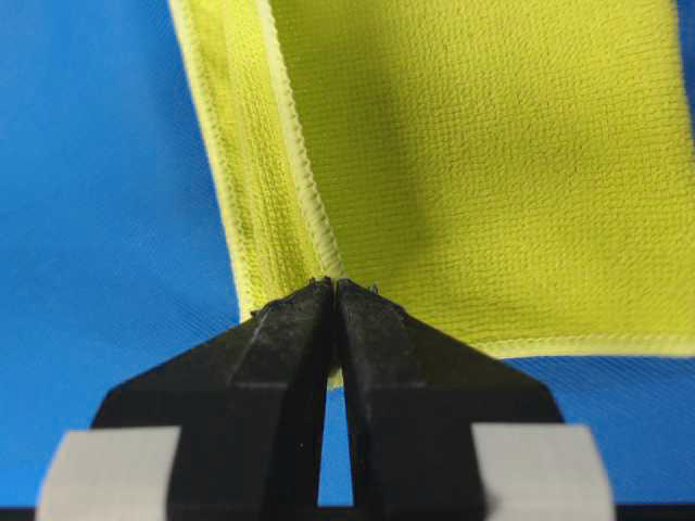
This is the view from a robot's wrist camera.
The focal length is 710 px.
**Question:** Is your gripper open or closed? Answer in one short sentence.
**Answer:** My gripper is closed.

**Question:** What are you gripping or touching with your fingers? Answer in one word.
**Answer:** Cloth

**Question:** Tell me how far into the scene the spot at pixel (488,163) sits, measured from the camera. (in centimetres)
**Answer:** 19.5

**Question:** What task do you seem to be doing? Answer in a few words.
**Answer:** Folding or unfolding a yellow cloth

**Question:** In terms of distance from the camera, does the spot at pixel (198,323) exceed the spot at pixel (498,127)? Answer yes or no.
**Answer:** Yes.

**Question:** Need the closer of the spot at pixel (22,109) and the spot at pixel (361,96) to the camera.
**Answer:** spot at pixel (361,96)

